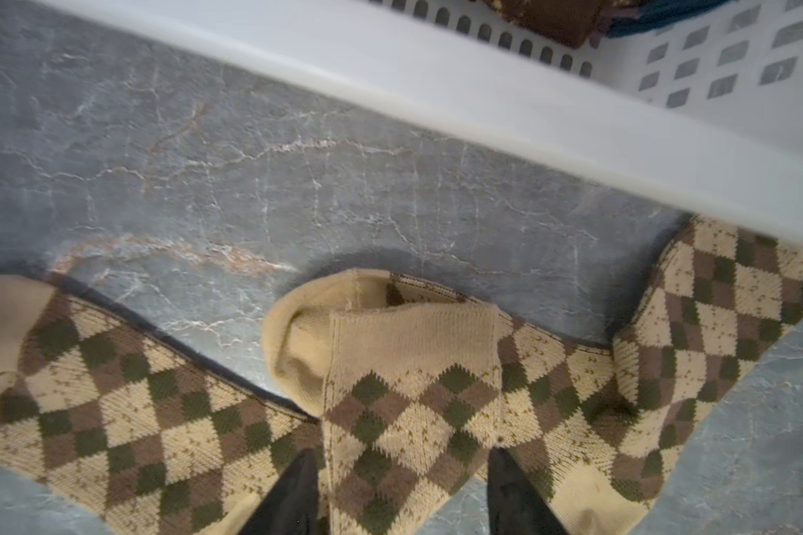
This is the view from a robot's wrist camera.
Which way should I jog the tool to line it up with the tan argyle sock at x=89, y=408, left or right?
left

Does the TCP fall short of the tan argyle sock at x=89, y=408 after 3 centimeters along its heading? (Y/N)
Y

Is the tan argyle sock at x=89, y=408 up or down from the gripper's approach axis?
down

